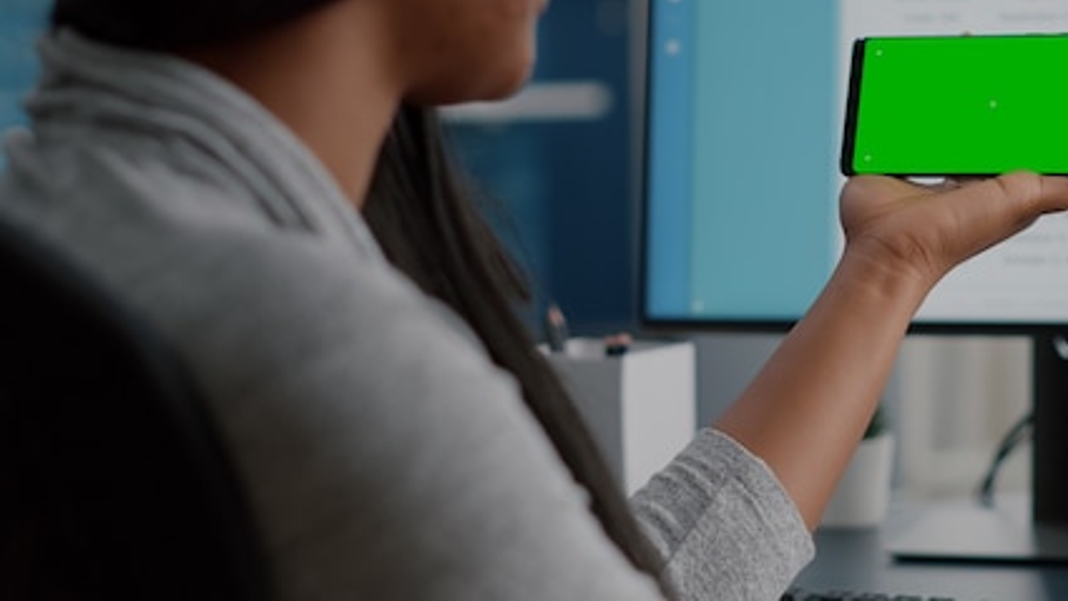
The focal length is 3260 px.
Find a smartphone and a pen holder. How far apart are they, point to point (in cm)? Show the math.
Smartphone: pixel (998, 104), depth ≈ 189.1 cm
Pen holder: pixel (632, 401), depth ≈ 206.8 cm
Gap across the image ≈ 28.8 cm
Depth gap = 206.8 - 189.1 = 17.7 cm
Distance = √(gap across the image² + depth gap²) = √(28.8² + 17.7²) = 33.8 cm
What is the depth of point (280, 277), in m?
1.294
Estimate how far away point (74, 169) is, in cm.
135.9
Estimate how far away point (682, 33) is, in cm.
217.5
